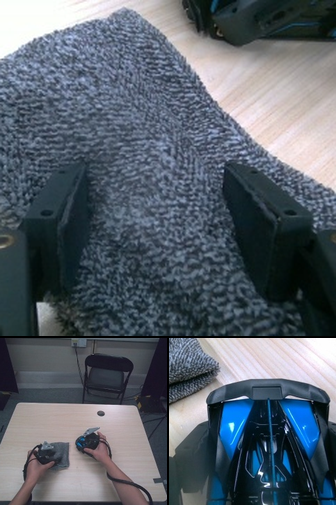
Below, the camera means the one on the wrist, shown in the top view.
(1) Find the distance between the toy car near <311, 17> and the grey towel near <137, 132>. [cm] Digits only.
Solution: 14.0
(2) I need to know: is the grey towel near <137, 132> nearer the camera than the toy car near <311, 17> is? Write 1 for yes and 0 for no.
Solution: 1
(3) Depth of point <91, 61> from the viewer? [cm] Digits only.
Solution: 10.8
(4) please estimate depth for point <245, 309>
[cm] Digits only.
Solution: 7.7
